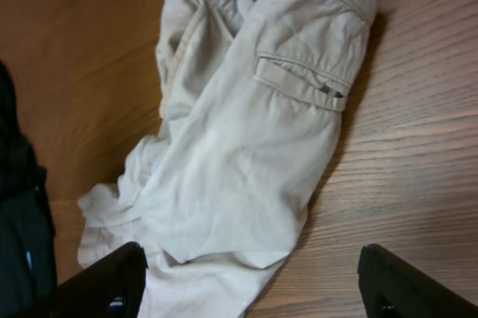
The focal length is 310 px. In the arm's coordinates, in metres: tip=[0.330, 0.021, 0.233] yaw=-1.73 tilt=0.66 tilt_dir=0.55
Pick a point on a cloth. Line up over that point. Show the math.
Cloth: pixel (261, 48)
Going straight down, the gripper lands at: (359, 195)
Offset right in the image ≈ -0.049 m
Offset up in the image ≈ 0.115 m
Image right, in the arm's axes = (cos(yaw), sin(yaw)) = (cos(-1.73), sin(-1.73)) = (-0.159, -0.987)
Image up, in the arm's axes = (-sin(yaw), cos(yaw)) = (0.987, -0.159)
Move = offset right * image right + offset up * image up = -0.049 * (-0.159, -0.987) + 0.115 * (0.987, -0.159) = (0.121, 0.030) m
Target = tip + move = (0.330, 0.021) + (0.121, 0.030) = (0.451, 0.051) m
Length of the move = sqrt(0.121^2 + 0.030^2) = 0.125 m
Lined up before moving (within 0.02 m)? 0.125 >= 0.02, so no
